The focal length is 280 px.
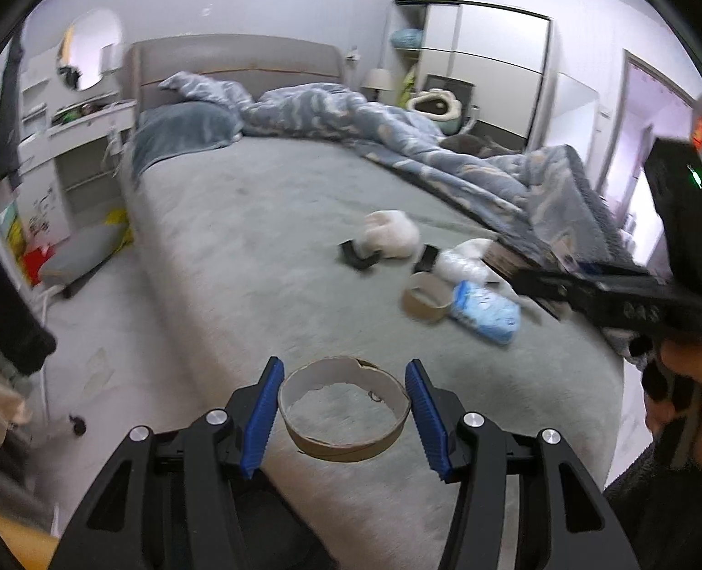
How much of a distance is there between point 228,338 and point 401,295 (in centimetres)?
17.5

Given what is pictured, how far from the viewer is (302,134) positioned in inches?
37.03

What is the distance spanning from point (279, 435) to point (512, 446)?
0.171 metres

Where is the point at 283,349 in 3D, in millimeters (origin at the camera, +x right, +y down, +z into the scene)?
(-55, 52, 221)

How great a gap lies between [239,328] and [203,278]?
0.311ft

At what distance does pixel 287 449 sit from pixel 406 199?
476 mm

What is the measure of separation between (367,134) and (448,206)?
425 millimetres

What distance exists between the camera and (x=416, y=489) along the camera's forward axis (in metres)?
0.142

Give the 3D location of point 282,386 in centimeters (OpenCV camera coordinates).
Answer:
(-2.9, 4.2, 11.0)

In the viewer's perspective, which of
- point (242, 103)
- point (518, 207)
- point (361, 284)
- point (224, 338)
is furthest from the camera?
point (242, 103)

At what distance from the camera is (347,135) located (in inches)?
35.17

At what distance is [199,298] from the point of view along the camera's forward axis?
0.909ft

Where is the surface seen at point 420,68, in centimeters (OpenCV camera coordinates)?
(63.2, -193.0, 188.6)

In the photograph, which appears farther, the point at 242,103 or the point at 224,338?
the point at 242,103

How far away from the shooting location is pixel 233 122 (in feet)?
2.749

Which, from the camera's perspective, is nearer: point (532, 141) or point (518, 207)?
point (518, 207)

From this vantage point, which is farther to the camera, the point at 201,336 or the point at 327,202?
the point at 327,202

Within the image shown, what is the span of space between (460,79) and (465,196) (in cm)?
202.1

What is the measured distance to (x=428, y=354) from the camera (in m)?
0.225

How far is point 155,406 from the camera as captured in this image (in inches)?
20.35

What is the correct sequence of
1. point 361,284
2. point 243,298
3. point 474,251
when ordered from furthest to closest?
point 474,251, point 361,284, point 243,298

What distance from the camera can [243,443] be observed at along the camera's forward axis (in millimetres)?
66

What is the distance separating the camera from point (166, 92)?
0.911 meters
